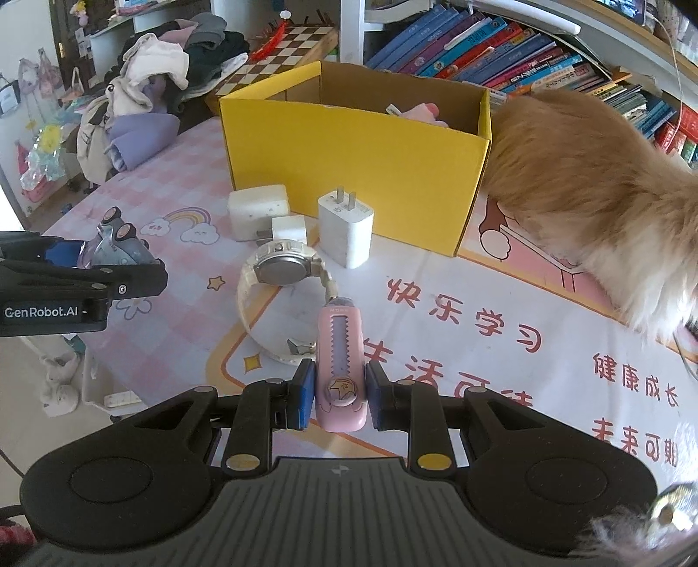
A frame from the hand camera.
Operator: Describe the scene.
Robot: A gripper holds a small pink tool over a table with a printed cover, where a watch, white chargers and a yellow box sit. A fluffy tan animal is on the right, with a row of books behind it. Clothes are piled up at the back left, and another gripper holds a small toy-like vehicle at the left edge.
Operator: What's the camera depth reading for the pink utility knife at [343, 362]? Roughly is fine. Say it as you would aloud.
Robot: one hundred forty-two millimetres
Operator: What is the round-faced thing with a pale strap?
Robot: A wristwatch.
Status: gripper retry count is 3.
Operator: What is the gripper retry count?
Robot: 3 retries.
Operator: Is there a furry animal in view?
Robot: Yes, on the right.
